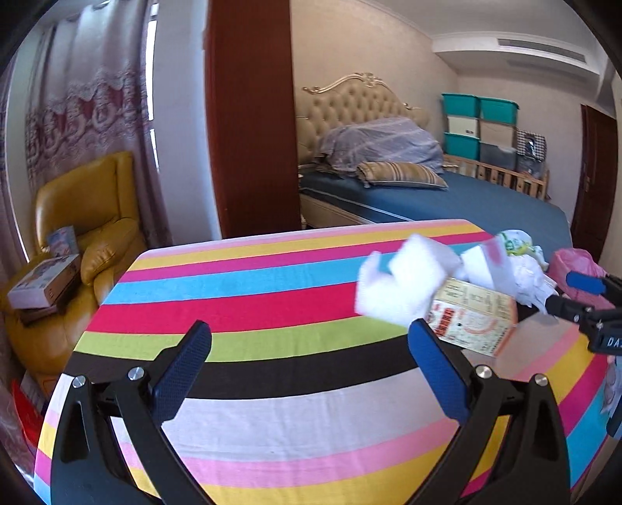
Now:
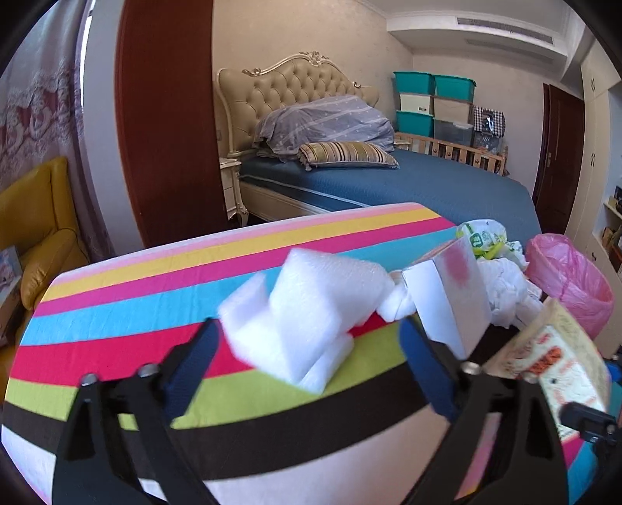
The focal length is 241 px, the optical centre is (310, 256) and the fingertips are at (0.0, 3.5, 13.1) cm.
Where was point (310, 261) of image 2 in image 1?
[425, 241]
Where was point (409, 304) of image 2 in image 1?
[466, 277]
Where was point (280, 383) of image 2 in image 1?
[384, 322]
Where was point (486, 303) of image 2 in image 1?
[513, 282]
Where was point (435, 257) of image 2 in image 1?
[483, 245]
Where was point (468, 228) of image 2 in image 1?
[503, 236]
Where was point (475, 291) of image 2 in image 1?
[506, 272]
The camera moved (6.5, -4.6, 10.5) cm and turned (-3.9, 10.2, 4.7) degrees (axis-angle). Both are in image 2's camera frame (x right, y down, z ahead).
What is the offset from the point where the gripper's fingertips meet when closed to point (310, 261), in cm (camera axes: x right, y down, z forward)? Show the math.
In image 1: (425, 241)
Lens distortion: too large to triangulate
Estimated depth: about 14.6 cm
Right of the camera = (x - centre x) * depth / focal length = (310 - 310) * 14.6 / 241 = 0.0 cm
Down from the camera = (y - centre y) * depth / focal length = (261 - 256) * 14.6 / 241 = 0.3 cm
Offset = (right, down, depth) - fingertips = (0.0, 0.3, 14.6) - (0.0, 3.5, 13.1) = (0.0, -3.2, 1.5) cm
Between the fingers? no
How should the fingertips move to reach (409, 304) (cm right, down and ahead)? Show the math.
In image 1: (466, 277)
Lens distortion: noticeable, but triangulation still works here
With the camera's turn undone = (466, 277) rotated by (3.9, -10.2, -4.7) degrees = (411, 249)
Parallax in y = 249 - 304 = -55 px
Pixels from centre = 249 - 256 = -7 px
Depth = (focal length * move down - pixels from centre * move ahead) / parallax = (241 * (-4.6) - (-7) * 10.5) / (-55) = (-1108.6 - (-73.5)) / (-55) = -1035.1 / (-55) = 18.8 cm
Right of the camera: about 8.5 cm
Down from the camera: about 4.1 cm
Offset = (right, down, depth) - fingertips = (8.5, 4.1, 18.8) - (0.0, 3.5, 13.1) = (8.5, 0.6, 5.7) cm
Between the fingers? no
